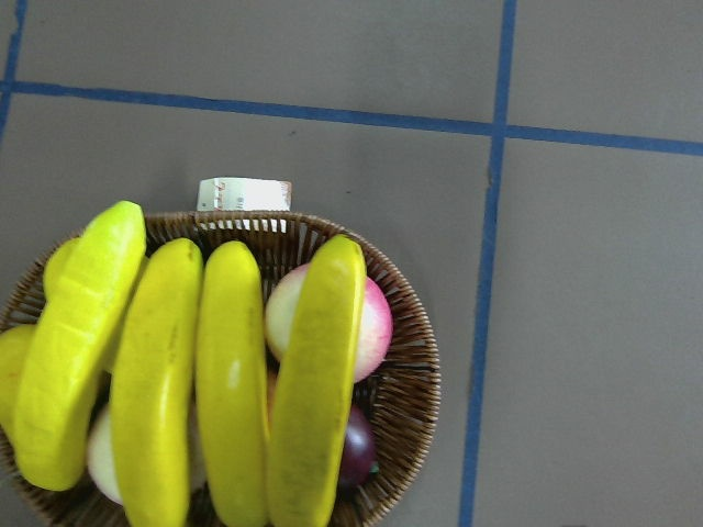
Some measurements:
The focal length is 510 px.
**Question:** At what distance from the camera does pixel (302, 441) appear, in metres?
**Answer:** 0.253 m

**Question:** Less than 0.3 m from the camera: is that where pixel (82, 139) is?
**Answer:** no

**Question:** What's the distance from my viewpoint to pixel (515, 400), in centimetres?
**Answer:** 37.4 cm

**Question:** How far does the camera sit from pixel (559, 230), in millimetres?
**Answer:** 384 mm

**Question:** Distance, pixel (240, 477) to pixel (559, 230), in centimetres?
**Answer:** 28.1 cm

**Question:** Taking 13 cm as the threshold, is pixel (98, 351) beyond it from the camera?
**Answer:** yes

